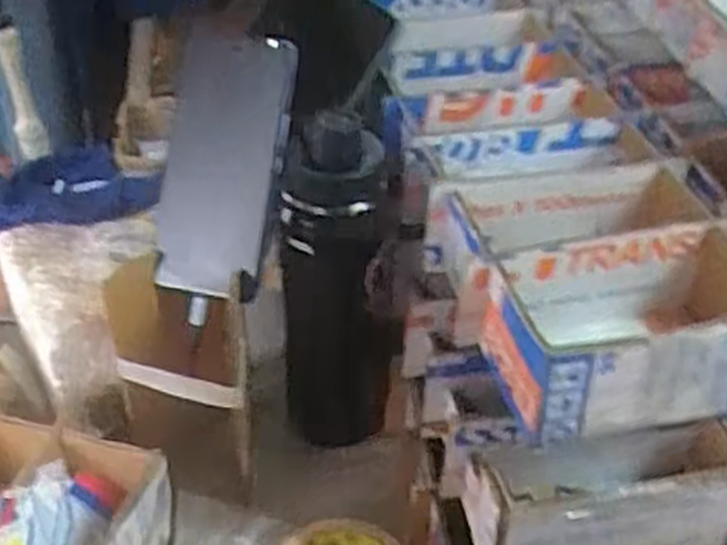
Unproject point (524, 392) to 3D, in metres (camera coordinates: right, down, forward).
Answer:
(0.090, 0.067, 0.507)

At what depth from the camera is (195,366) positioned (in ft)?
1.972

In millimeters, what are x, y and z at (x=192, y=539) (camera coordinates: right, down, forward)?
(-122, 190, 659)

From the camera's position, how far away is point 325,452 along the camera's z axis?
741mm

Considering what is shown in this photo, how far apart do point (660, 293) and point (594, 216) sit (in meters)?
0.075

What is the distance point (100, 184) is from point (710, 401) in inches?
20.66

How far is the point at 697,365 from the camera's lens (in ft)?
1.629

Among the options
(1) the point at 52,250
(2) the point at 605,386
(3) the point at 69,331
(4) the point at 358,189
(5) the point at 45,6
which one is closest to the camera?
(2) the point at 605,386

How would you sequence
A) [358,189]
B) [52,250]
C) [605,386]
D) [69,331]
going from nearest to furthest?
1. [605,386]
2. [358,189]
3. [69,331]
4. [52,250]

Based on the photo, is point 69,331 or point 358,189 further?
point 69,331

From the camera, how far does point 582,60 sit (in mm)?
775

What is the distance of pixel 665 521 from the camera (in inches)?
20.86

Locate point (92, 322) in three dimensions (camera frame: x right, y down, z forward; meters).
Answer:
(-0.197, 0.036, 0.680)

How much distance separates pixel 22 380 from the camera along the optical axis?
743mm

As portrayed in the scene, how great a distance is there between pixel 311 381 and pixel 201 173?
48.7cm

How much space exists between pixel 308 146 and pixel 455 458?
21.1cm

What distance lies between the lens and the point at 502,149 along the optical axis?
0.651 meters

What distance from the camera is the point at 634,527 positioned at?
52.8cm

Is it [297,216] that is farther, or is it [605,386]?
[297,216]

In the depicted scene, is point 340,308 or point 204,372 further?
point 340,308

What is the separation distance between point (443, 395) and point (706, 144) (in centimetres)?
25.9

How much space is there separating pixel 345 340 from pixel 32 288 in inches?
9.38

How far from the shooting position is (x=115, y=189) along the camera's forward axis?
794mm
